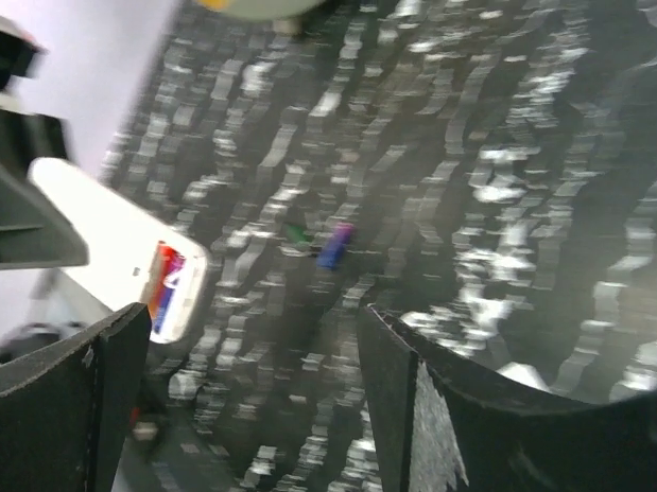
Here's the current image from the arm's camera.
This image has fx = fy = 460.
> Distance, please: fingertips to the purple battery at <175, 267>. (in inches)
3.2
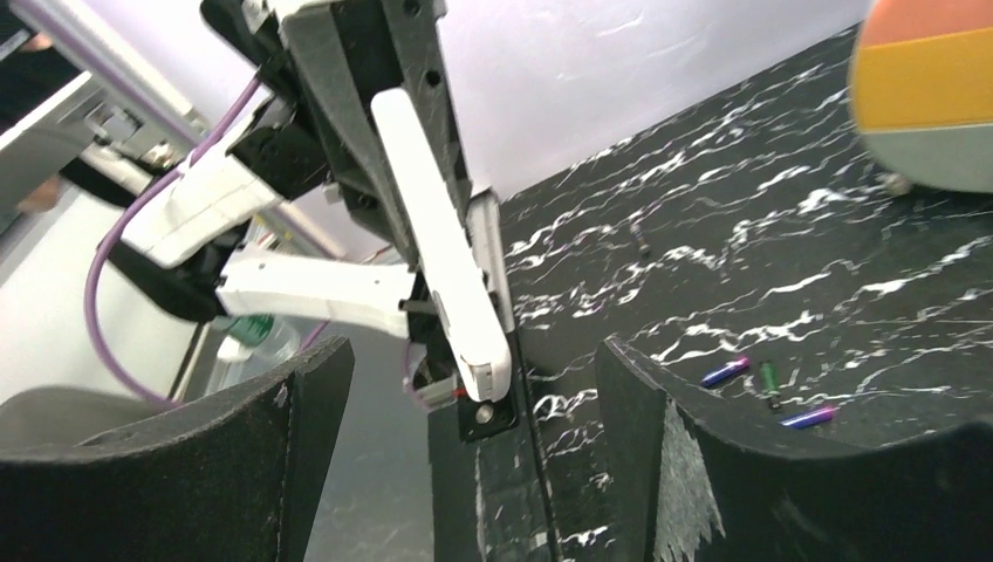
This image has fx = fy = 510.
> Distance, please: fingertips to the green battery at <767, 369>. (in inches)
15.2
